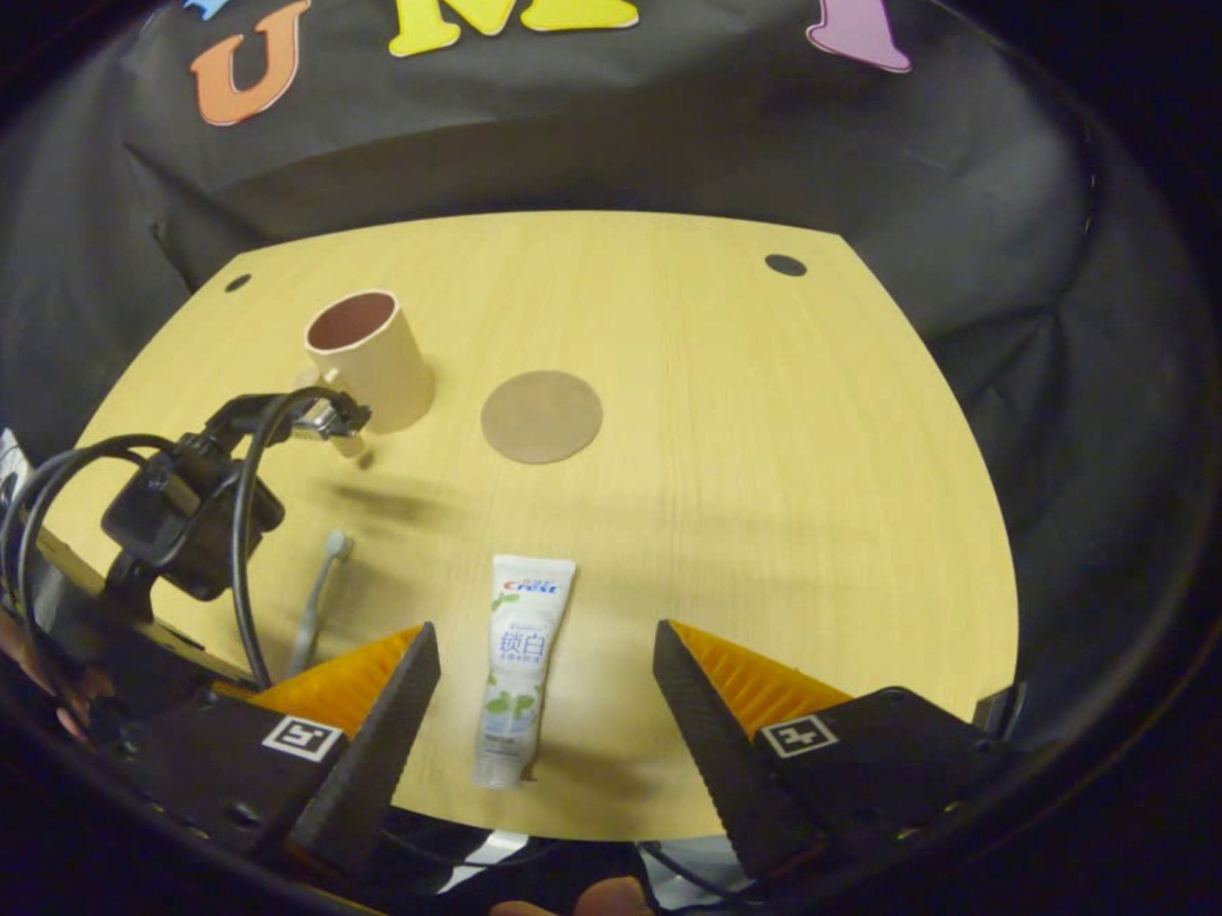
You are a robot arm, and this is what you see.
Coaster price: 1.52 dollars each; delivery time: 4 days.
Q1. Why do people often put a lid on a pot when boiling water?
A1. A lid traps heat and steam, so the water boils faster.

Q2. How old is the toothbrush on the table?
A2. I can't tell from the photo.

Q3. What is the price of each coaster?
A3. 1.52 dollars.

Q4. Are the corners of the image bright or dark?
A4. They are dark.

Q5. Can you tell me whether the beige ceramic cup seen at (370, 359) or the flat round brown coaster seen at (541, 417) is closer to the camera?
A5. the beige ceramic cup

Q6. The white toothpaste tube seen at (519, 669) and the pale yellow wood-grain desktop seen at (770, 504): which one is nearer to the camera?
A6. the white toothpaste tube

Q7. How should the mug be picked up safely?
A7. Grip it steadily by the handle or around its body, keeping it upright in case there is something inside.

Q8. How wide must the gripper open to fit around the flat round brown coaster seen at (541, 417)?
A8. 96 millimeters

